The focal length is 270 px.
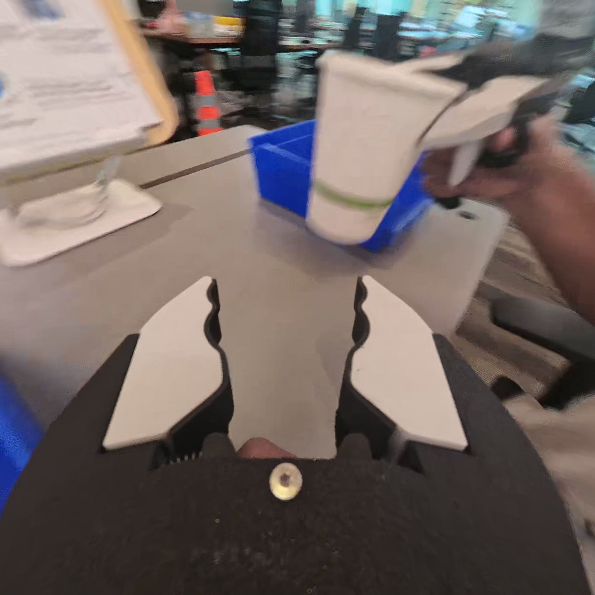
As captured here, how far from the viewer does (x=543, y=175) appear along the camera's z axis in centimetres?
26.9

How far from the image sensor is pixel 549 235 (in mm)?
313

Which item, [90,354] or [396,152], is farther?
[90,354]

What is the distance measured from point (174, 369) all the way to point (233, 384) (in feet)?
0.659

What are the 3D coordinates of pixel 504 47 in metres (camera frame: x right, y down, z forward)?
(0.159, -0.193, 0.210)

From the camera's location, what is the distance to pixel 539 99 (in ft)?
0.551

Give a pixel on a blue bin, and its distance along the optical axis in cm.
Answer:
[278,172], 45.3 cm

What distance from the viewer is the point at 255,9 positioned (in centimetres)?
213.8

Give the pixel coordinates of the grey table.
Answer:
(213, 226)

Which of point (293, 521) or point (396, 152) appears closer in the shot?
point (293, 521)

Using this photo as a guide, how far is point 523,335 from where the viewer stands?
0.410m

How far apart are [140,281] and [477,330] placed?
144.6 centimetres

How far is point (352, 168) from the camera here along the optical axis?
18.3 centimetres

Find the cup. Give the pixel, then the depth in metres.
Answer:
(360, 144), 0.172 metres

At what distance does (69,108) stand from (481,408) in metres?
0.474

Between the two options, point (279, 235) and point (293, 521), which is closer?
point (293, 521)

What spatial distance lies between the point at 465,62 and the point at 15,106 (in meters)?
0.440

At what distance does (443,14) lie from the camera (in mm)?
4209

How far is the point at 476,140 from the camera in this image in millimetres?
183

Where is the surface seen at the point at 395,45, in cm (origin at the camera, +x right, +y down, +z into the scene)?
(85.6, -222.5, 236.0)
